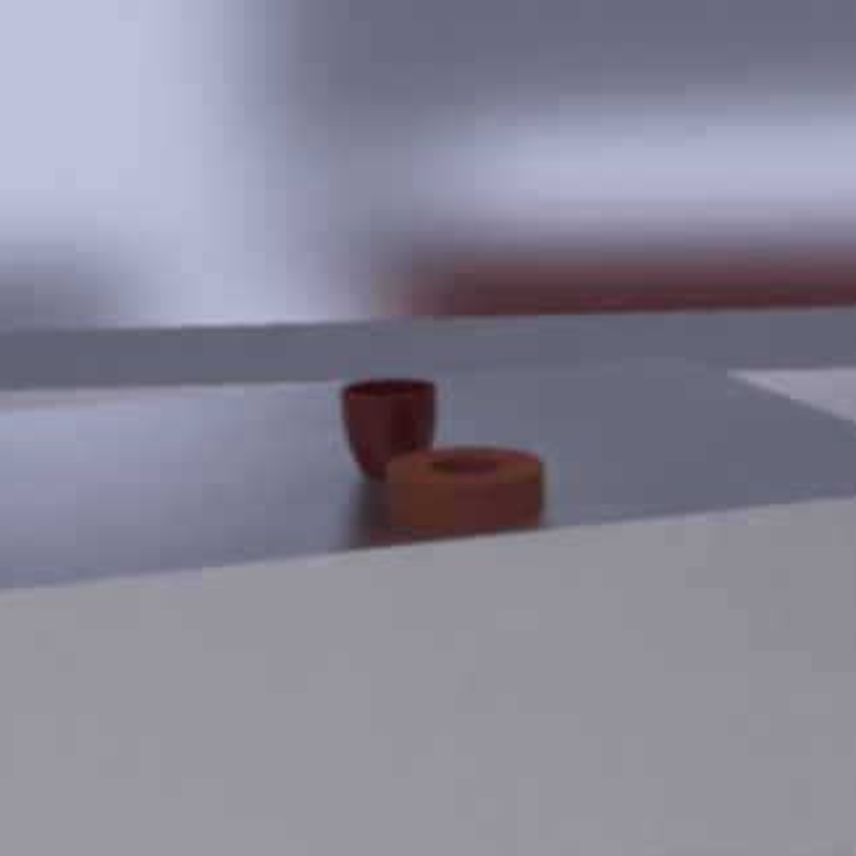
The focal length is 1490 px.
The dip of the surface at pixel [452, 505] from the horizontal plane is 90°.
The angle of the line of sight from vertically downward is 77°.
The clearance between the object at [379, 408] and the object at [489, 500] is 1.6 cm.
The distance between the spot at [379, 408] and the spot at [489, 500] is 9.0 cm.
